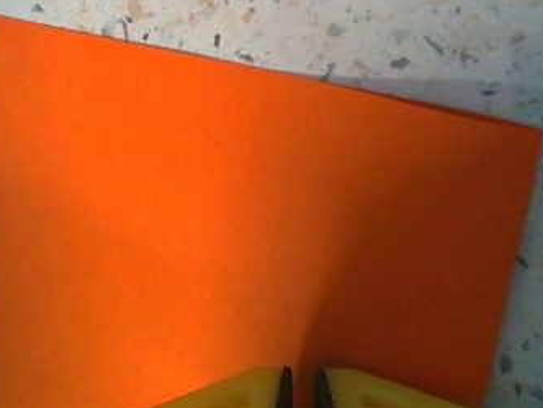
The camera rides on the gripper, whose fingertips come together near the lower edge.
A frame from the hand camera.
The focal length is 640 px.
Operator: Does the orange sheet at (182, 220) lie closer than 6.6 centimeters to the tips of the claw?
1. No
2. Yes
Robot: 2
